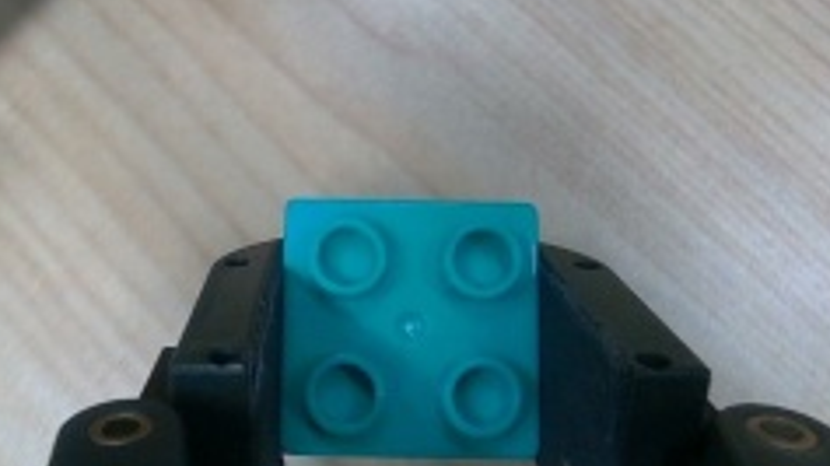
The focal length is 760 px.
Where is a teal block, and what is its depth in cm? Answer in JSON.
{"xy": [407, 282], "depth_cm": 9.6}
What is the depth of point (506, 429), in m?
0.094
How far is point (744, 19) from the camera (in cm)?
13.2
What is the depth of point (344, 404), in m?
0.095
